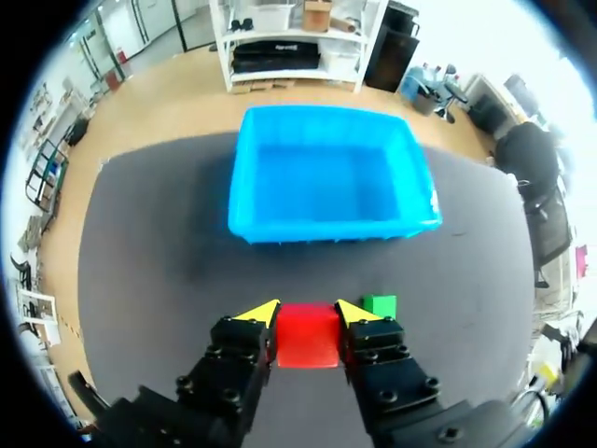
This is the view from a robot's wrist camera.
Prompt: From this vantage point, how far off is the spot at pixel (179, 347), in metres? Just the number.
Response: 0.18

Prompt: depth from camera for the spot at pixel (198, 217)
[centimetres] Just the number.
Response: 24

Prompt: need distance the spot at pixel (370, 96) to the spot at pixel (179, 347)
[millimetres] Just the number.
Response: 1935

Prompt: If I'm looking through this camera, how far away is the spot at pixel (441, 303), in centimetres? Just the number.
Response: 23

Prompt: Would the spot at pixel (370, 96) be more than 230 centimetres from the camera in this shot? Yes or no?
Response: no

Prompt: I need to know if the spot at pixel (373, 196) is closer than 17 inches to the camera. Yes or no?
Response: yes

